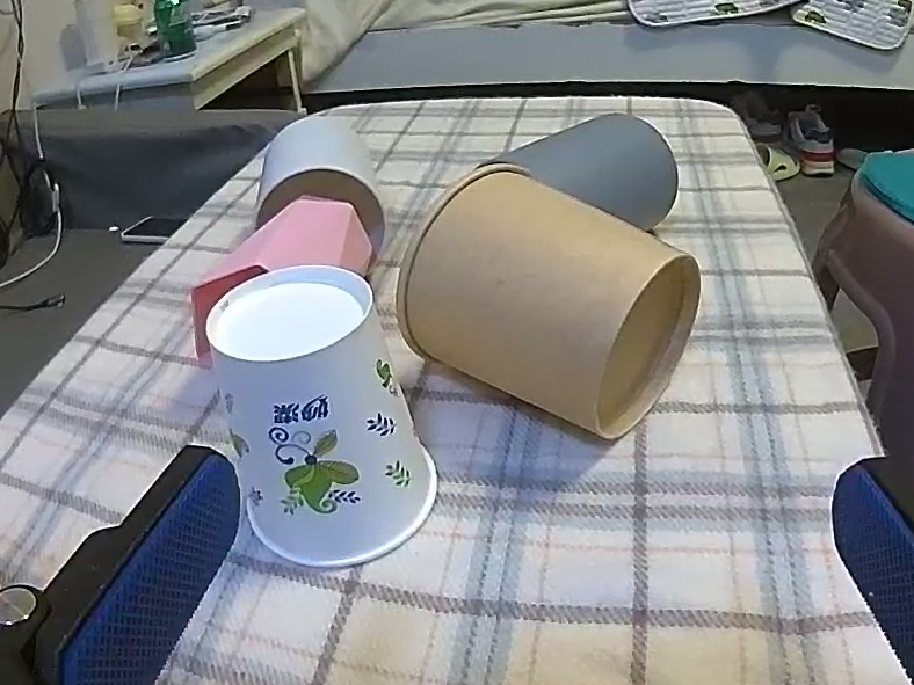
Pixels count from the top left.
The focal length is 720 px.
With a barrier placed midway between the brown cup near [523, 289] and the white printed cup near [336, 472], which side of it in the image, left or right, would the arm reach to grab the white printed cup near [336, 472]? left
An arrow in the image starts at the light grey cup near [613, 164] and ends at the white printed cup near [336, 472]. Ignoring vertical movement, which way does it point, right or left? left
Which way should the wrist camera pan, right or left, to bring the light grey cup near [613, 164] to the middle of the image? right
